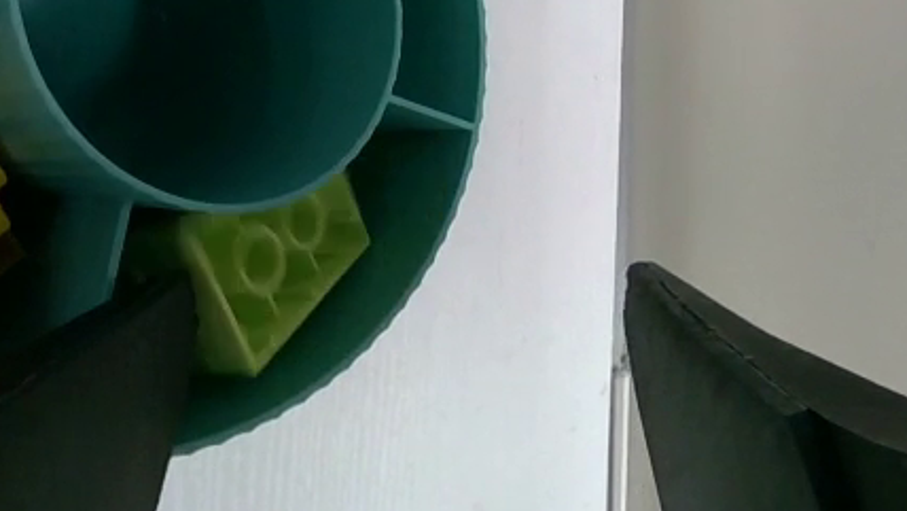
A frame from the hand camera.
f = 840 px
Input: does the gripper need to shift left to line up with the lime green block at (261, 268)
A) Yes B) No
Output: A) Yes
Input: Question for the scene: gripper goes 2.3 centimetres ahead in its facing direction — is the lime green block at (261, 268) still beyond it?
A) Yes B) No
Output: B) No
